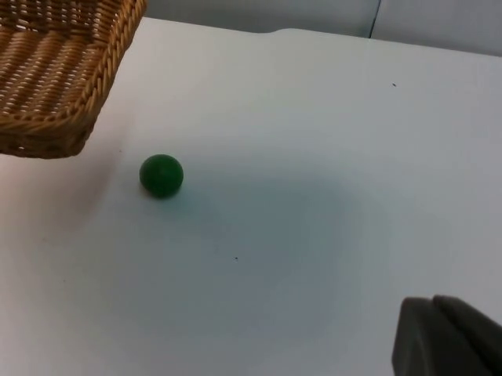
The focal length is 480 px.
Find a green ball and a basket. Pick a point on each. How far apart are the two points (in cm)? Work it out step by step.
Green ball: at (161, 172), depth ~ 47.9 cm
Basket: at (63, 47), depth ~ 49.5 cm
Gap across the image ~ 16.5 cm
Depth gap = 49.5 - 47.9 = 1.6 cm
Distance = sqrt(gap across the image**2 + depth gap**2) = sqrt(16.5**2 + 1.6**2) = 16.6 cm
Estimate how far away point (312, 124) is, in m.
0.60
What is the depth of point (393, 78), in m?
0.68
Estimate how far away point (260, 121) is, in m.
0.60
